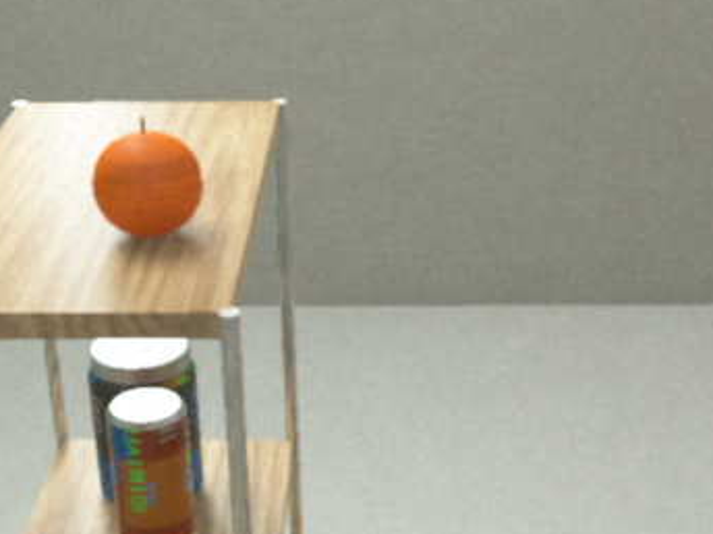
| the can @ (152, 489) camera depth | 96 centimeters. |
| the can @ (152, 489) ↔ the spot at pixel (75, 265) distance | 22 centimeters. |
| the spot at pixel (121, 357) depth (from camera) | 106 centimeters. |
| camera-to-spot at pixel (131, 406) distance | 96 centimeters. |
| further back: the spot at pixel (179, 350) or the spot at pixel (164, 299) | The spot at pixel (179, 350). |
| depth reading for the spot at pixel (75, 265) | 80 centimeters. |
| depth order the spot at pixel (193, 191) vs the spot at pixel (168, 121) - farther | The spot at pixel (168, 121). |
| direct distance the spot at pixel (168, 121)–the spot at pixel (164, 299) | 31 centimeters. |
